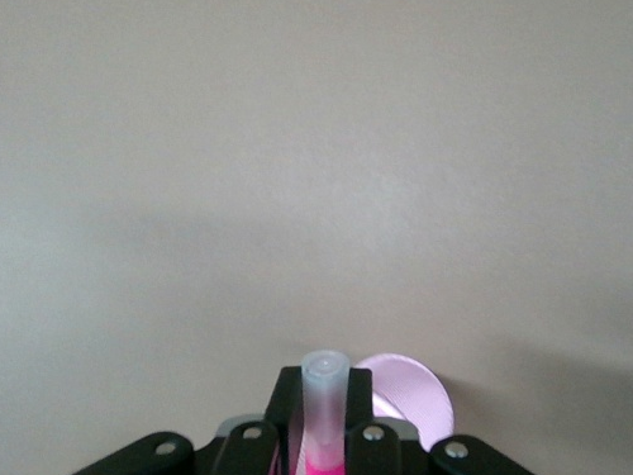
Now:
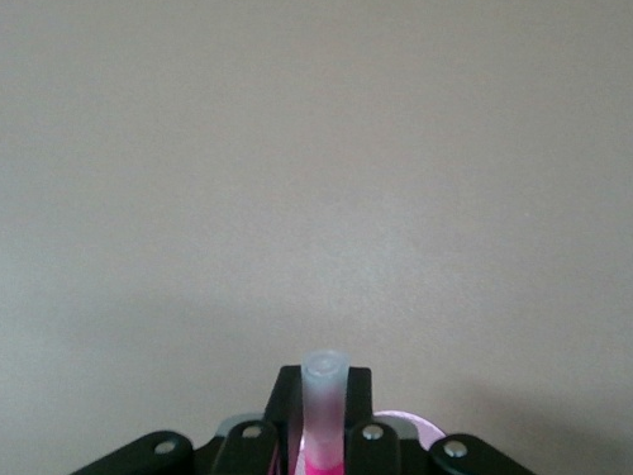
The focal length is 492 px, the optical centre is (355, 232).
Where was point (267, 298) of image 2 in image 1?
[287, 267]
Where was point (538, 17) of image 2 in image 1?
[519, 16]
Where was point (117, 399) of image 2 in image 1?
[166, 349]
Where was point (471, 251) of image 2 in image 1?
[457, 230]
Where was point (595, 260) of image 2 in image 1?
[558, 239]
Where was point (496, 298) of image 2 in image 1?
[477, 269]
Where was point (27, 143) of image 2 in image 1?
[57, 124]
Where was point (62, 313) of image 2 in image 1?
[111, 278]
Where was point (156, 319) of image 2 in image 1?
[193, 284]
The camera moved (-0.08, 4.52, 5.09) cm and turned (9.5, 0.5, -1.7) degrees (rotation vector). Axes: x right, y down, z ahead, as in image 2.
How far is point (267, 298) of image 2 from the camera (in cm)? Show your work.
Match in image 1: (287, 267)
Lens distortion: small
With the camera's turn undone = (287, 267) rotated by (-9.5, -0.5, 1.7) degrees = (279, 349)
Parallax in y = 349 − 298 = 51 px
Pixels from centre = 349 − 232 = 117 px
Depth = (focal length × move down − pixels from centre × move ahead) / parallax = (492 × 4.52 − 117 × 5.09) / 51 = (2223.84 − 595.53) / 51 = 1628.31 / 51 = 31.9 cm
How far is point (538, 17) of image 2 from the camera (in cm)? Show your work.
Match in image 1: (519, 16)
Lens distortion: small
With the camera's turn undone = (519, 16) rotated by (-9.5, -0.5, 1.7) degrees = (510, 112)
Parallax in y = 112 − 17 = 95 px
Pixels from centre = 112 − 232 = -120 px
Depth = (focal length × move down − pixels from centre × move ahead) / parallax = (492 × 4.52 − (-120) × 5.09) / 95 = (2223.84 − (-610.8)) / 95 = 2834.64 / 95 = 29.8 cm
